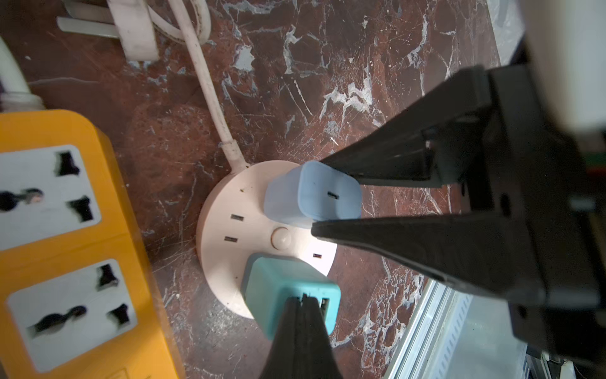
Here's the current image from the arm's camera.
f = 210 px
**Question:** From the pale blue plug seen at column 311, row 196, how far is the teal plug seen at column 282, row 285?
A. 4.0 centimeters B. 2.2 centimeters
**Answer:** A

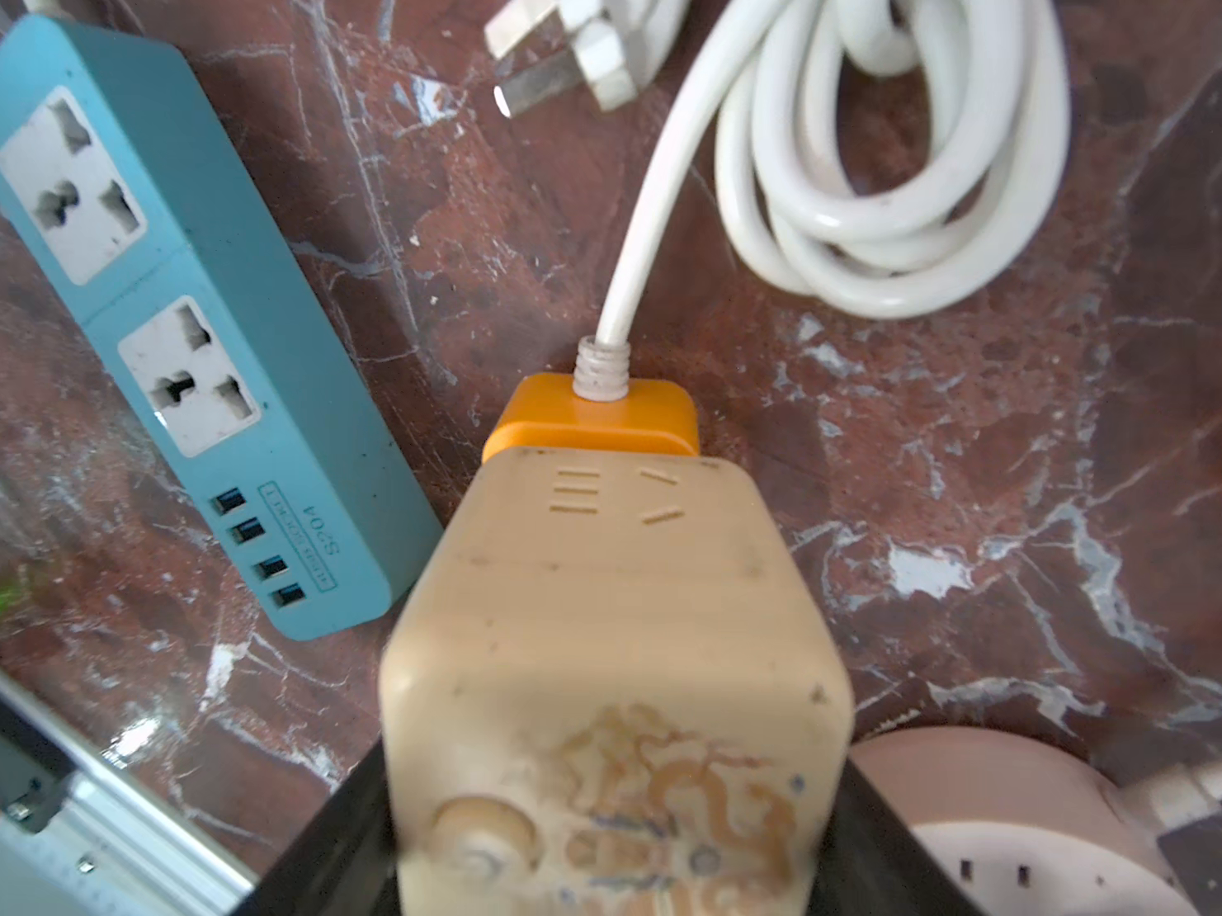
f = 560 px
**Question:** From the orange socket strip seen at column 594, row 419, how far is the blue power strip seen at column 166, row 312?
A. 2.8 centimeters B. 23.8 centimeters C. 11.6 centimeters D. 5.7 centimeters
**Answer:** C

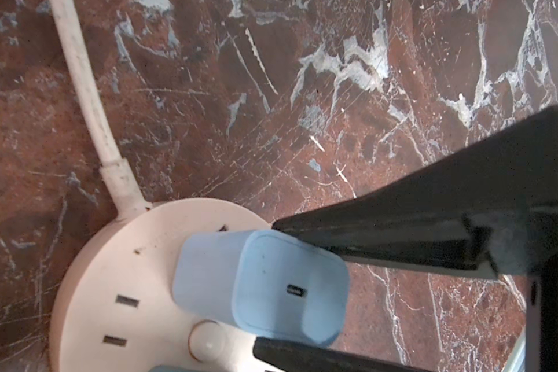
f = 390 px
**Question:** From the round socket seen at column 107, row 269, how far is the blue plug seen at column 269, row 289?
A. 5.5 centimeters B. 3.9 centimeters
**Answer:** A

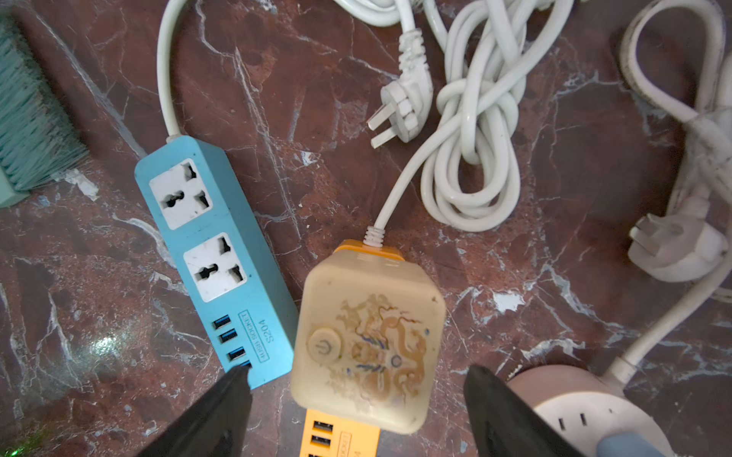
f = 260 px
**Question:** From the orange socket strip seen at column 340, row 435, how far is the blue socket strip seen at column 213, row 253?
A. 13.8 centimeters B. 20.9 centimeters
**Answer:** A

